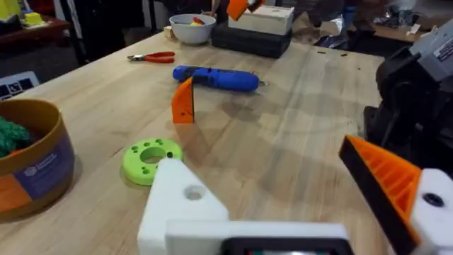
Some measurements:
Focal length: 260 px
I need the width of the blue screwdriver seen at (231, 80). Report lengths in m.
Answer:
roughly 0.042 m
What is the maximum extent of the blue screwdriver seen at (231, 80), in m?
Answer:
Around 0.205 m, longest side.
